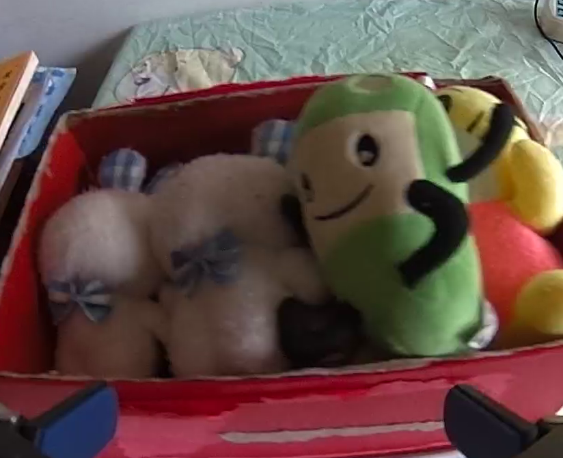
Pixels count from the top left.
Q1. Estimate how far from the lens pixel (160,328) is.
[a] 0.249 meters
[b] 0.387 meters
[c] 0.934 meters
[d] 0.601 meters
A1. [a]

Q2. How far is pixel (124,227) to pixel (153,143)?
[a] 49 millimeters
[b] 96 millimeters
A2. [b]

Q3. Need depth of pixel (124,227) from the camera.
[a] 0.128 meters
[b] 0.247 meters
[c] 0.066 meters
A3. [b]

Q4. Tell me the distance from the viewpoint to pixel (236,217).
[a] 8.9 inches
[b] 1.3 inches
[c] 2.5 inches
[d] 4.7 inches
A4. [a]

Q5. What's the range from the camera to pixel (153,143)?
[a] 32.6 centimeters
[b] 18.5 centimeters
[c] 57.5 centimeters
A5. [a]

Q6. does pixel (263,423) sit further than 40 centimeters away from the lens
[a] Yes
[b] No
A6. [b]

